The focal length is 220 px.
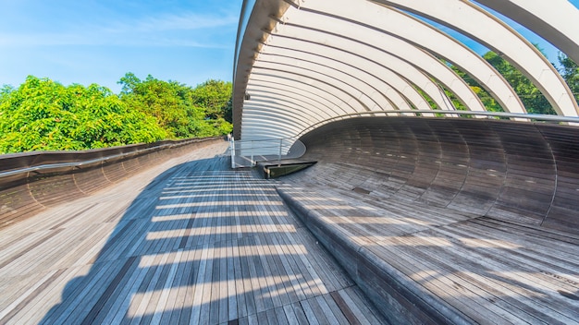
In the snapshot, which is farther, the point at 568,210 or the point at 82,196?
the point at 82,196

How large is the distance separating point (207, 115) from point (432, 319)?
2731 inches

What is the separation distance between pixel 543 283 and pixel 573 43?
16.6 feet

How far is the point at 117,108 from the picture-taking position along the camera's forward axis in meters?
12.5

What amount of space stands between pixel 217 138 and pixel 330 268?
45.6 m

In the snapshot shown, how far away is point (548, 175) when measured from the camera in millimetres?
4188

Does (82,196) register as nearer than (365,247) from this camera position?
No

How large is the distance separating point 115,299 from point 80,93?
46.2 feet

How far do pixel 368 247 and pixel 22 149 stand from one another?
49.3ft

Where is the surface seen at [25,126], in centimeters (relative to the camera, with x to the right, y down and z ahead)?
(-1190, -160, 1010)

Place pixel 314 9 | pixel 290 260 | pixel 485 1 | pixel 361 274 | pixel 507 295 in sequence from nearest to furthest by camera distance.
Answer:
pixel 507 295, pixel 361 274, pixel 290 260, pixel 485 1, pixel 314 9

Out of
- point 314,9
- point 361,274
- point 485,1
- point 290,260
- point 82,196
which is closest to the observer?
point 361,274

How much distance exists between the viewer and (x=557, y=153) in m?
4.05

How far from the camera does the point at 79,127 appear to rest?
35.3 feet

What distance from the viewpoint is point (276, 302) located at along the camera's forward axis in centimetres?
250

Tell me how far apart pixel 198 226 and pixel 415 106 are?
10.0 meters

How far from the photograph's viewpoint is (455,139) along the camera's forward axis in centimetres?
584

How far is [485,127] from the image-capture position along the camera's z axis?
197 inches

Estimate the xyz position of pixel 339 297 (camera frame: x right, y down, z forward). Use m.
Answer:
(0.58, 1.55, 2.56)

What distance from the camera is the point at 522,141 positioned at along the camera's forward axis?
449 cm

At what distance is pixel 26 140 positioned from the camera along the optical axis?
10016mm

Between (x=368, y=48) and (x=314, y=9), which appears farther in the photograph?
(x=368, y=48)

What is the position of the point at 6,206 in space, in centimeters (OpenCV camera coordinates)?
(-577, 90, 457)
